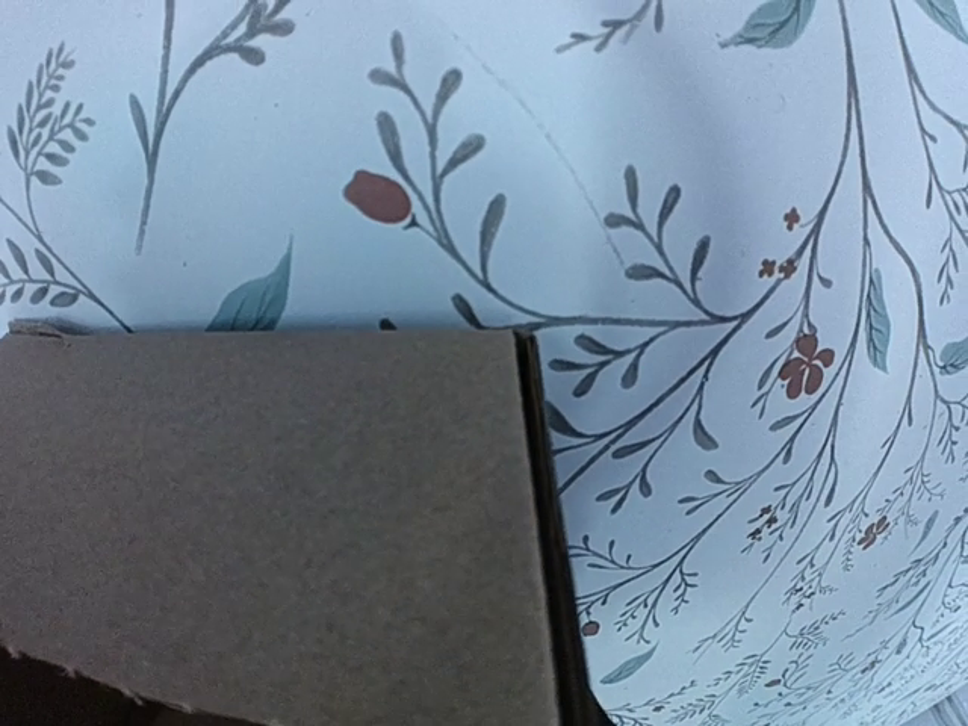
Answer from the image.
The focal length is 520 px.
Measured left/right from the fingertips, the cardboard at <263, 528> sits 1.1 in to the left.
